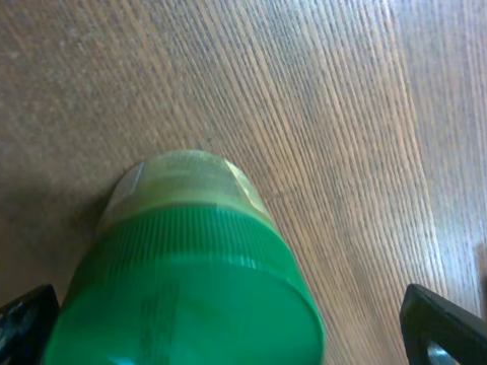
Teleop question: on the wrist feed, do I drive up or down to aim at the green can?
Up
How far left or right should I steer the arm to line up with the green can? Report lengths in centimeters. Roughly is fine.
Left 1 cm
